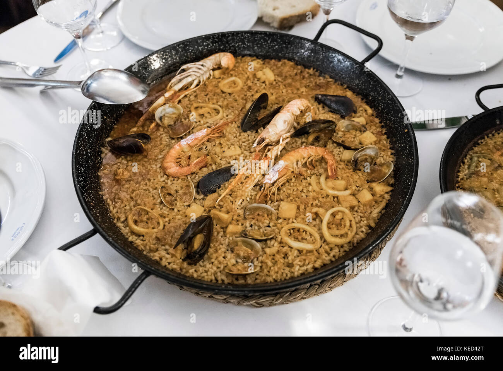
Input: distance from the mussel in black shell at (x=196, y=238) to the butter knife at (x=441, y=123) (cm)? Round it. Say it as you would aloud.
Output: thirty-seven centimetres
Input: Does the whole prawn at (x=268, y=144) measure wider than 2 centimetres across?
Output: yes
Input: Width of the mussel in black shell at (x=196, y=238) please. I need it in cm. Round it. Say it as you would aloud.
Output: three centimetres
